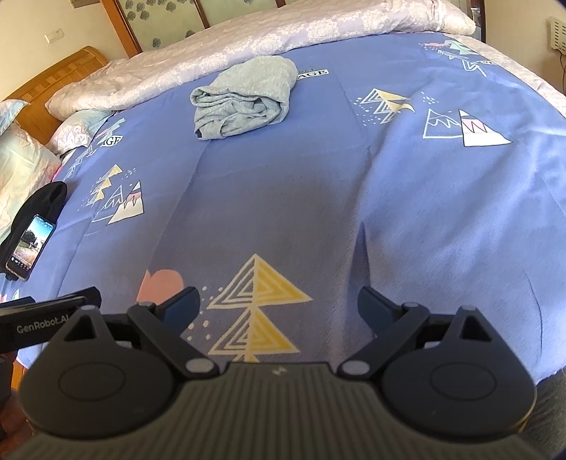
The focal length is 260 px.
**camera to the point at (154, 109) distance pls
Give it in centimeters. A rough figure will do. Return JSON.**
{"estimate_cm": 71}

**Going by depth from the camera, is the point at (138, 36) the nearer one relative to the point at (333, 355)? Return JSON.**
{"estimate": false}

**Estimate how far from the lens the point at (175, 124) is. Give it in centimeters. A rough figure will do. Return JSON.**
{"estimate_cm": 56}

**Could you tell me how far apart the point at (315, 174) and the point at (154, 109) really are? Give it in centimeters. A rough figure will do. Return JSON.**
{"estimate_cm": 67}

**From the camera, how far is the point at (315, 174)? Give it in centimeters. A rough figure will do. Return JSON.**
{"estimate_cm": 31}

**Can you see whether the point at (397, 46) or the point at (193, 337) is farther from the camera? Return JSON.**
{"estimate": "point at (397, 46)"}

